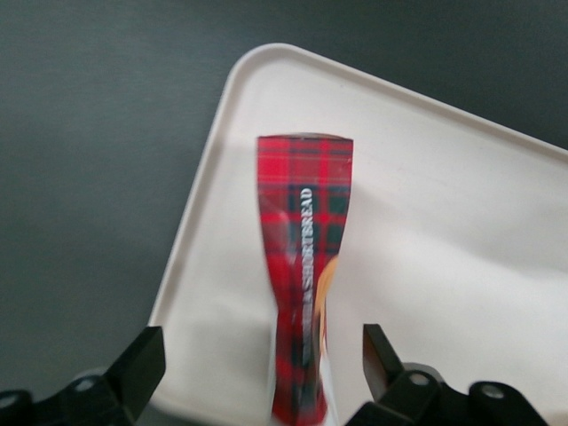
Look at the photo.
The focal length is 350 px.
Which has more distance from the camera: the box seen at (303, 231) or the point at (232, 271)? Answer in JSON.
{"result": "point at (232, 271)"}
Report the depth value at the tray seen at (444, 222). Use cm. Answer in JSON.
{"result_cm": 24.5}
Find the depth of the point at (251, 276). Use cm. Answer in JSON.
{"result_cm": 24.8}
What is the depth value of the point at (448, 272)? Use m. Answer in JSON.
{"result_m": 0.249}
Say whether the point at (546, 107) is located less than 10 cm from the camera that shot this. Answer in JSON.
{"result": false}
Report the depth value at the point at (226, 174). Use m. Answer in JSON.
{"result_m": 0.240}
